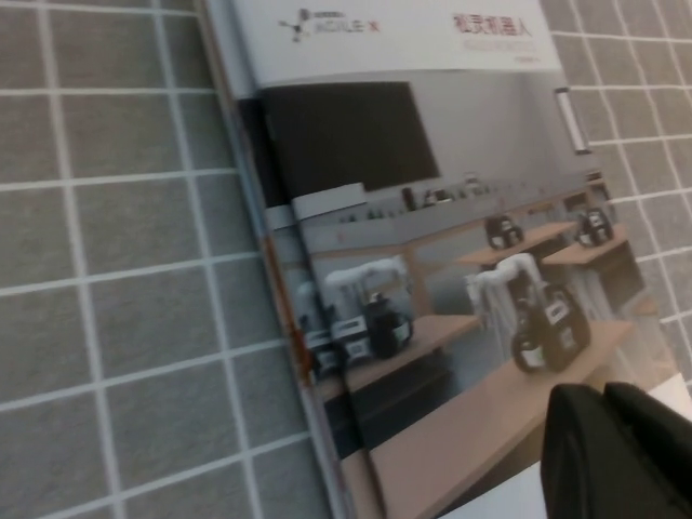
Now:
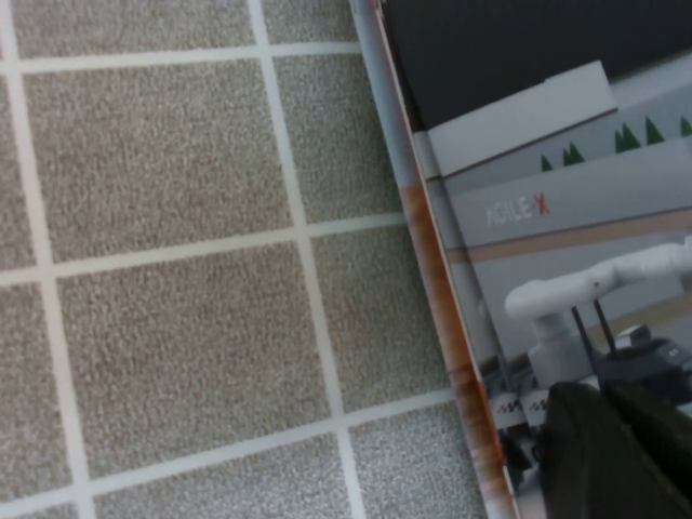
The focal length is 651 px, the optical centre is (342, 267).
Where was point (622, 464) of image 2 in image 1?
on the gripper
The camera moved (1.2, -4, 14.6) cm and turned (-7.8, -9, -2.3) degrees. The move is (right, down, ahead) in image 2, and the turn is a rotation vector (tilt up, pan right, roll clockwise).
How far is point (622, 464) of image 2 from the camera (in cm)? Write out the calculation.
Match in image 1: it moves with the camera, so can't triangulate
Depth by eye ~ 8.3 cm
